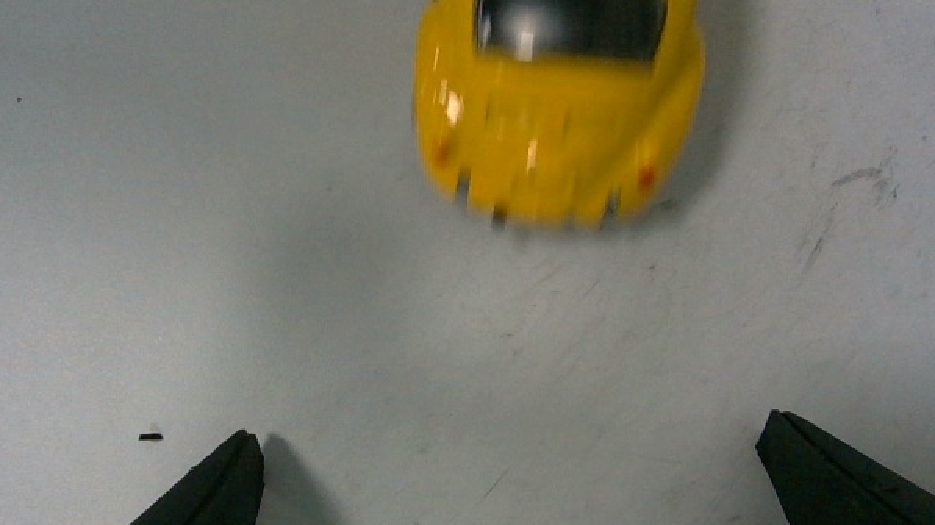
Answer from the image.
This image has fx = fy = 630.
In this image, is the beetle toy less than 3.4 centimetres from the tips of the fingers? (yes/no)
no
